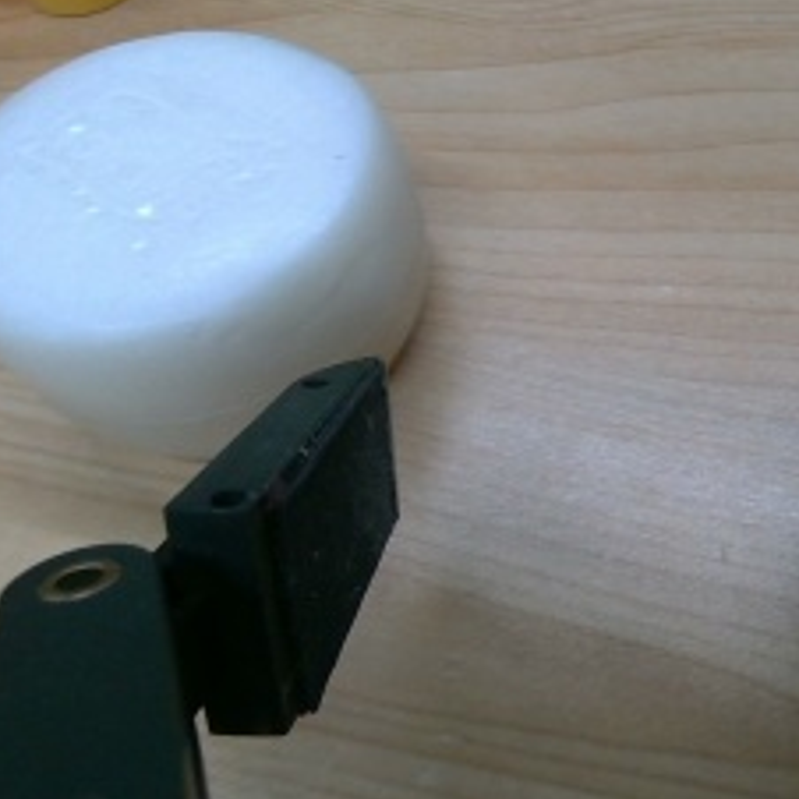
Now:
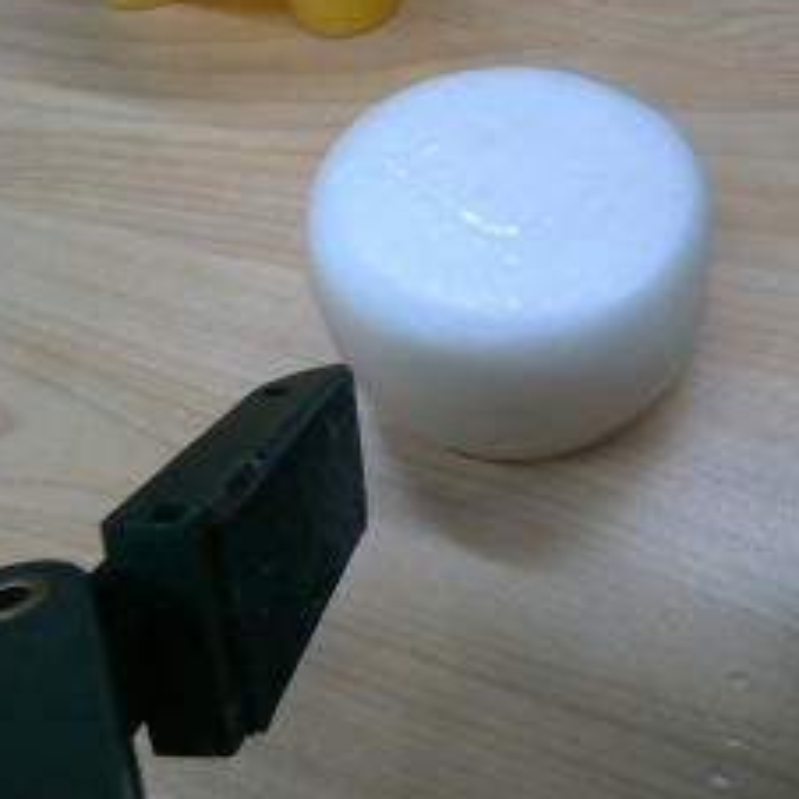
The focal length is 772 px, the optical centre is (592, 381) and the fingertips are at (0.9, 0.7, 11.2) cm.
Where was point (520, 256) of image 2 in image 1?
[154, 238]
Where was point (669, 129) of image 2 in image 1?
[350, 85]
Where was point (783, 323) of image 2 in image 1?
[528, 285]
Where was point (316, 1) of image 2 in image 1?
out of view
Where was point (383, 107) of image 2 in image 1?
[38, 85]
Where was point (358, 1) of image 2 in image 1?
out of view
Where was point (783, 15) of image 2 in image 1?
out of view
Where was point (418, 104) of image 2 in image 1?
[76, 78]
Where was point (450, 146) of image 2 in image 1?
[98, 124]
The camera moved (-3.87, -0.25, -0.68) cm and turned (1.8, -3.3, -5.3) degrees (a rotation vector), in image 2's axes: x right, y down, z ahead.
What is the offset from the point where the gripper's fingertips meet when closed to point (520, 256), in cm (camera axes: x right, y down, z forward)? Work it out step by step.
Same point in image 1: (154, 238)
Lens distortion: small
With the camera's turn undone = (154, 238) rotated by (-1.8, 3.3, 5.3) degrees = (227, 230)
Shift in x = 227 - 520 = -293 px
Pixels from centre = 227 - 592 = -365 px
Depth = (focal length * move right - pixels from centre * move ahead) / shift = (772 * (-3.87) - (-365) * (-0.68)) / (-293) = (-2987.64 - 248.2) / (-293) = -3235.84 / (-293) = 11.0 cm
Right of the camera = (x - centre x) * depth / focal length = (520 - 592) * 11.0 / 772 = -1.0 cm
Down from the camera = (y - centre y) * depth / focal length = (256 - 381) * 11.0 / 772 = -1.8 cm
Offset = (right, down, depth) - fingertips = (-1.0, -1.8, 11.0) - (0.9, 0.7, 11.2) = (-1.9, -2.5, -0.2) cm
If I closed now, would that point be between the fingertips? no
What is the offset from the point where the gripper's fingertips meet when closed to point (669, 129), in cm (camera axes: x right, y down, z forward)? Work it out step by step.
Same point in image 1: (350, 85)
Lens distortion: small
With the camera's turn undone = (350, 85) rotated by (-1.8, 3.3, 5.3) degrees = (427, 98)
Shift in x = 427 - 669 = -242 px
Pixels from centre = 427 - 592 = -165 px
Depth = (focal length * move right - pixels from centre * move ahead) / shift = (772 * (-3.87) - (-165) * (-0.68)) / (-242) = (-2987.64 - 112.2) / (-242) = -3099.84 / (-242) = 12.8 cm
Right of the camera = (x - centre x) * depth / focal length = (669 - 592) * 12.8 / 772 = 1.3 cm
Down from the camera = (y - centre y) * depth / focal length = (129 - 381) * 12.8 / 772 = -4.2 cm
Offset = (right, down, depth) - fingertips = (1.3, -4.2, 12.8) - (0.9, 0.7, 11.2) = (0.4, -4.9, 1.6) cm
If I closed now, would that point be between the fingertips? no
